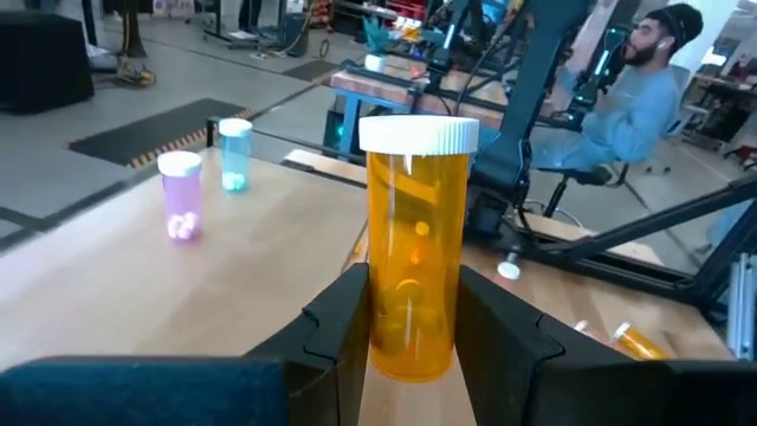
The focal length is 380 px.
Prompt: Length of the pink-purple bottle (longest side)?
Response: about 7cm

Prompt: The white cap at (x=400, y=135) or the pink-purple bottle, which one's closer?
Response: the white cap

Prompt: Next, the distance between the white cap at (x=400, y=135) and the pink-purple bottle at (x=180, y=163).
Response: about 22cm

